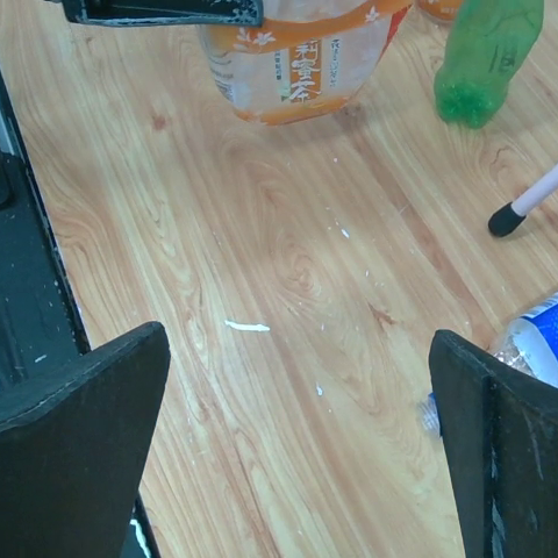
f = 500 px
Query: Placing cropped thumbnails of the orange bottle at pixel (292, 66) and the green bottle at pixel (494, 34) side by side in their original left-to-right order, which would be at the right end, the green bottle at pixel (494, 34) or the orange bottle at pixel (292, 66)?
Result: The green bottle.
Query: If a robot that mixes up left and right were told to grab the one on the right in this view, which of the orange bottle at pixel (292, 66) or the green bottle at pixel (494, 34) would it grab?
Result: The orange bottle.
